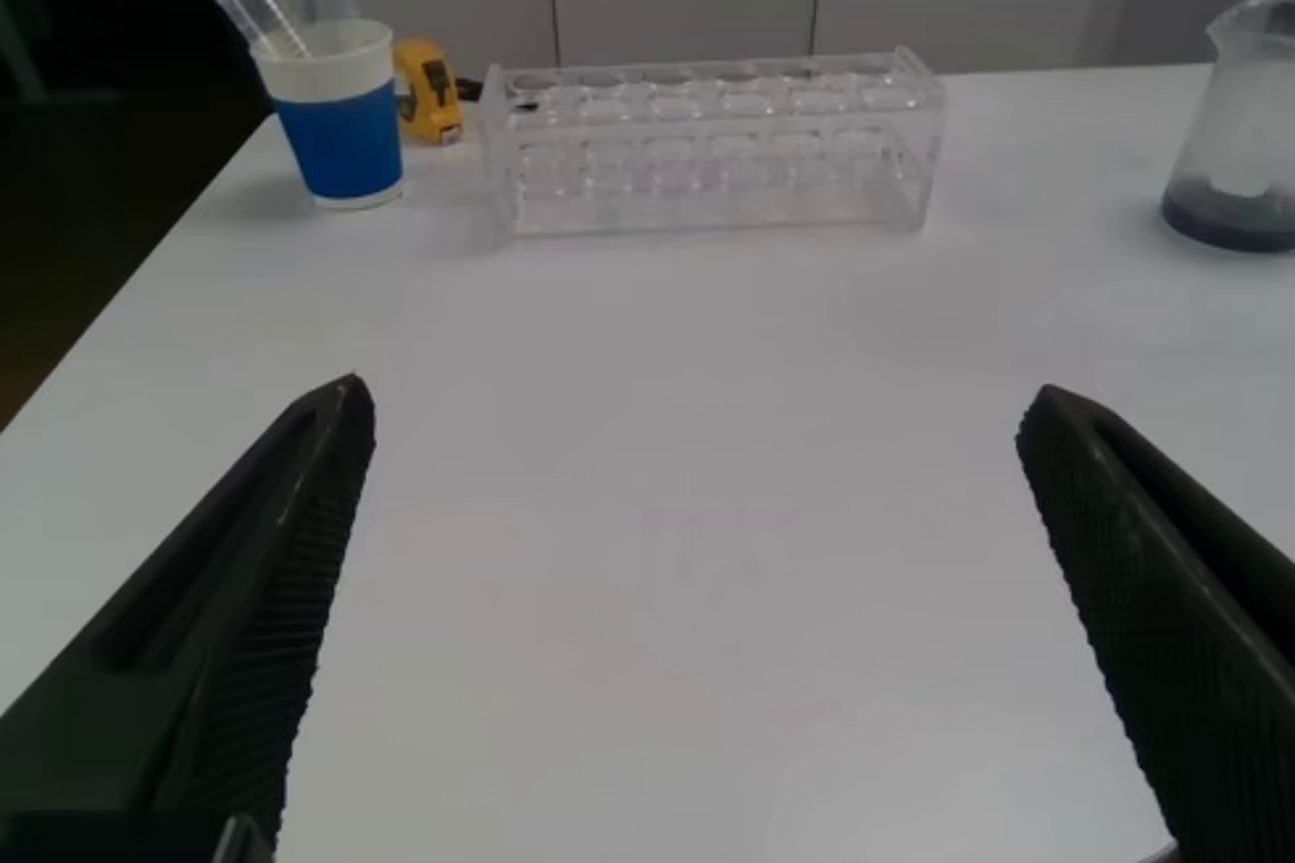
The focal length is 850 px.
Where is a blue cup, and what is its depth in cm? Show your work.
Position in the image: (330, 88)
Opposite edges: (317, 28), (378, 204)
Span in pixels = √((378 - 317)² + (204 - 28)²) = 186 px
Physical span ≈ 10.2 cm
Distance = focal length × physical span / span in pixels = 850 × 10.2 / 186 = 46.6 cm
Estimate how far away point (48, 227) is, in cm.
216.7
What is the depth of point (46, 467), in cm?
34.8
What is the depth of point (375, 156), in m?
0.497
